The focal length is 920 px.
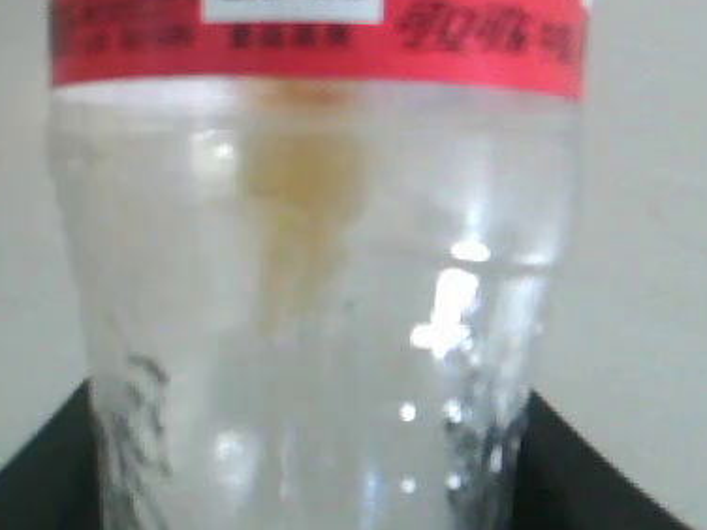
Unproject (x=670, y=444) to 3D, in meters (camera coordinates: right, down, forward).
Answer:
(0.054, 0.030, 0.166)

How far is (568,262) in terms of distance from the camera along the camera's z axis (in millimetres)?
160

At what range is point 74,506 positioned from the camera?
0.295 feet

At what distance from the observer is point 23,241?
15.3 cm

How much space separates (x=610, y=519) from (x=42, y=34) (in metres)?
0.11

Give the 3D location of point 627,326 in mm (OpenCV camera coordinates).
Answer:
(46, 10, 163)

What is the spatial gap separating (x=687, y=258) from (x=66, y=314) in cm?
10.5

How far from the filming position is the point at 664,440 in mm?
166

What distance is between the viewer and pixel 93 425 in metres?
0.10

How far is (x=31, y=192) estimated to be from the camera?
0.15 meters

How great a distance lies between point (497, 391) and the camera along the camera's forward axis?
11.3 centimetres

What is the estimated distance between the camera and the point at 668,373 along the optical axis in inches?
6.46

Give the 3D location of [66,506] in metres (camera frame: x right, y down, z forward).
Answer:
(-0.027, 0.022, 0.087)

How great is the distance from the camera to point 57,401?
0.515ft

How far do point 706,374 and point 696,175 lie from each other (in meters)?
0.03

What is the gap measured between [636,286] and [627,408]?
21 mm
